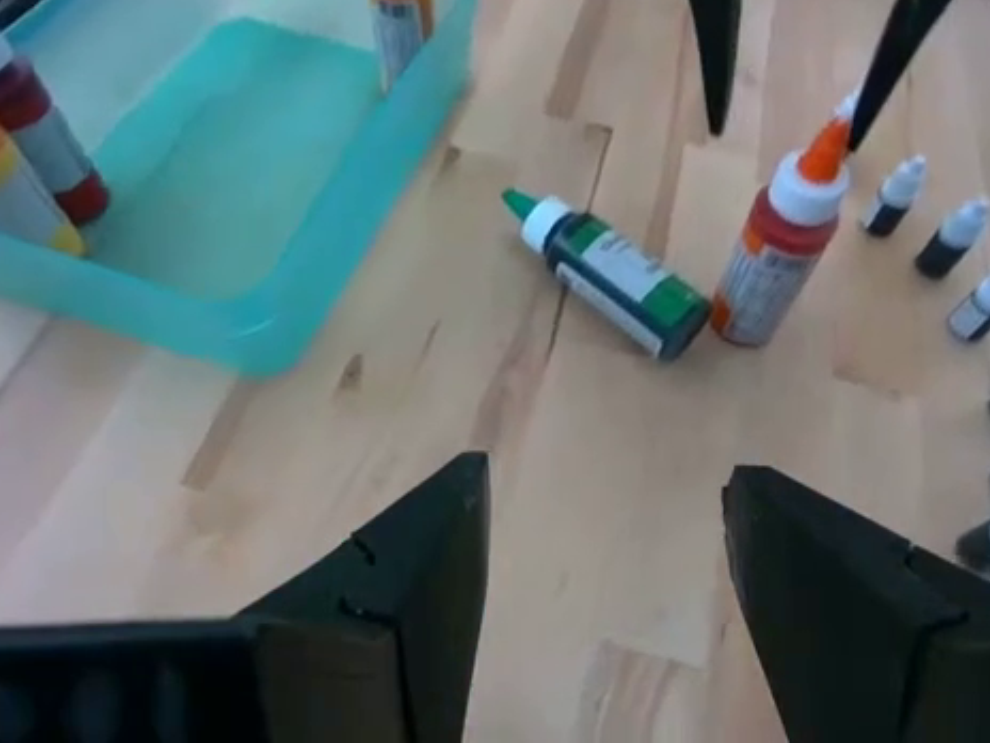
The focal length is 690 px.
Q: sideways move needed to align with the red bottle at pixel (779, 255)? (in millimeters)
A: right by 80 mm
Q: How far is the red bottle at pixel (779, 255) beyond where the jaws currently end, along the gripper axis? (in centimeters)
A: 18 cm
